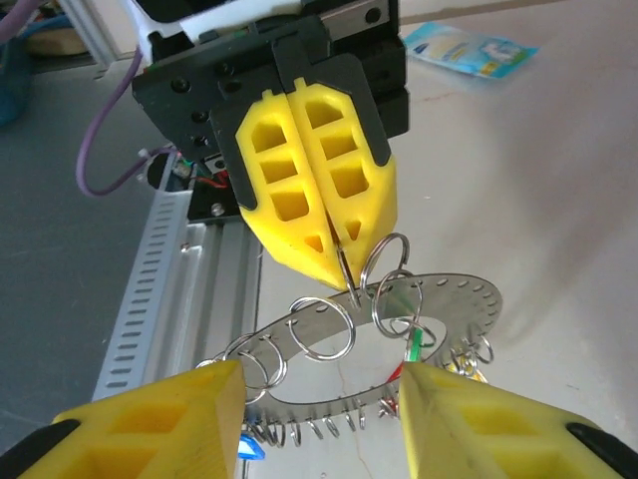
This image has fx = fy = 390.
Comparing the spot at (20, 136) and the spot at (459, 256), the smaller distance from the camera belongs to the spot at (459, 256).
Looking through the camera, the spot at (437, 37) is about 0.545 meters away.
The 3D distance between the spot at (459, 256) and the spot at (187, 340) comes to 0.244 meters.
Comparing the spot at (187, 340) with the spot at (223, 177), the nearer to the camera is the spot at (187, 340).
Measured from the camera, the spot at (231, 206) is 0.405 meters away.
